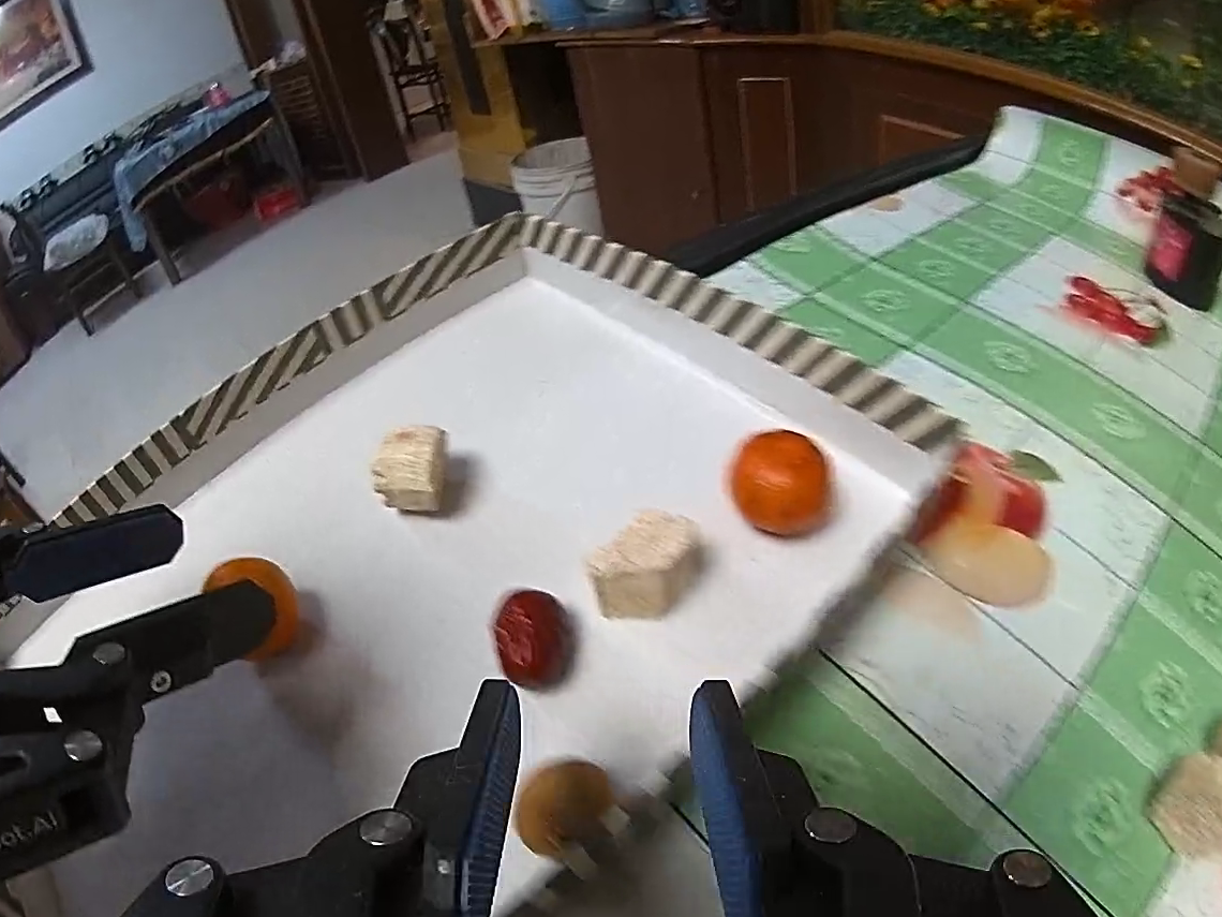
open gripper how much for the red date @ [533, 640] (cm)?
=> Maybe 2.1 cm.
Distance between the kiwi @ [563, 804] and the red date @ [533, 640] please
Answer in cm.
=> About 4.7 cm.
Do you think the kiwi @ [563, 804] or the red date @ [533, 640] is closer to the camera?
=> The kiwi is closer to the camera.
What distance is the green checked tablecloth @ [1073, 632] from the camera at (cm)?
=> About 16.3 cm.
